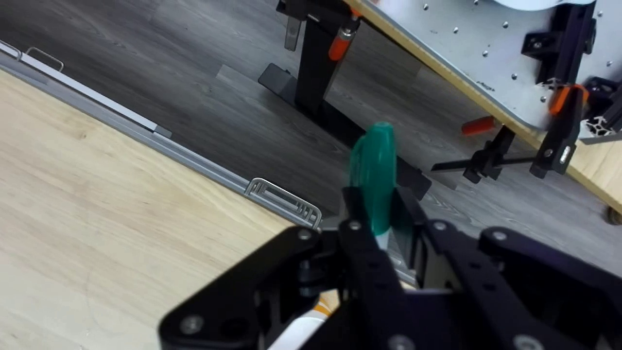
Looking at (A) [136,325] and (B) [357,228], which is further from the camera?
(A) [136,325]

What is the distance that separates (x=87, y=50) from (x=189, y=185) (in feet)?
3.843

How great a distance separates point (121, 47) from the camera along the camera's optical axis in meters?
1.221

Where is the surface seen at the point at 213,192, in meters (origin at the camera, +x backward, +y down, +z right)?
(-0.352, 0.016, -0.098)

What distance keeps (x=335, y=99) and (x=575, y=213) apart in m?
0.982

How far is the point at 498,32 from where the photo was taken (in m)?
0.379

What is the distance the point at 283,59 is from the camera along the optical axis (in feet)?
4.111

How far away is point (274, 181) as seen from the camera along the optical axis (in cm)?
125.7

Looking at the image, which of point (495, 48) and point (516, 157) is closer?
point (495, 48)

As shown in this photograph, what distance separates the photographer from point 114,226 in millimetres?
342

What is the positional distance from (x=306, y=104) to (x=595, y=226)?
3.834ft

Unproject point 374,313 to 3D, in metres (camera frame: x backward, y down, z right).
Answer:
(-0.077, 0.030, 0.013)

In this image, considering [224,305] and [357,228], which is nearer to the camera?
[224,305]

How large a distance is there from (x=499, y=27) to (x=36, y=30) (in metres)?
1.448

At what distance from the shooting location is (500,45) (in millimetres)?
379

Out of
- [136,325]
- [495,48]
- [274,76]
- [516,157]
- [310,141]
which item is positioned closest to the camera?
[136,325]

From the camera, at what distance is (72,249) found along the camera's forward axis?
338 mm

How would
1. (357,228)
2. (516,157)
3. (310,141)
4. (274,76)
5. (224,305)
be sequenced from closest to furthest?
1. (224,305)
2. (357,228)
3. (516,157)
4. (274,76)
5. (310,141)

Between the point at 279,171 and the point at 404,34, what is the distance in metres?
0.910

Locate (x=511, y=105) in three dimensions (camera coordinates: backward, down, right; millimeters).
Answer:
(-378, -75, 211)

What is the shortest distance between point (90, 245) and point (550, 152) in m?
0.458

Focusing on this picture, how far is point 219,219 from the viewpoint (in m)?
0.351

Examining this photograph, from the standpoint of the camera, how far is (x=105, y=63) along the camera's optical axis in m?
1.224
